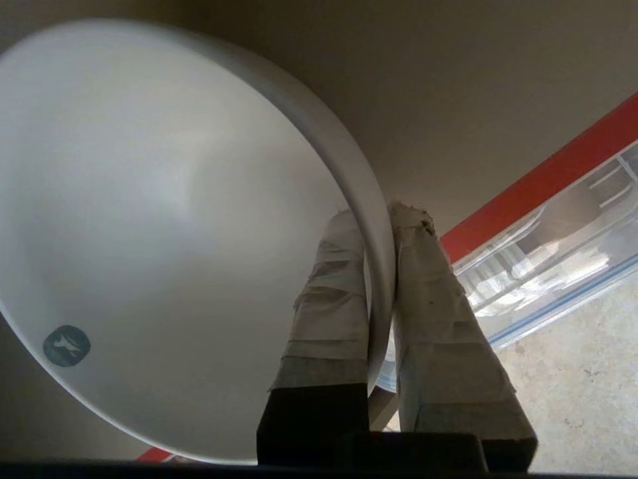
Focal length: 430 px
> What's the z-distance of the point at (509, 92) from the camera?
about 11.3 centimetres
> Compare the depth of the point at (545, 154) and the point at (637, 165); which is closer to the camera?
the point at (545, 154)
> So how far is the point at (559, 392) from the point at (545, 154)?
about 58.1 centimetres
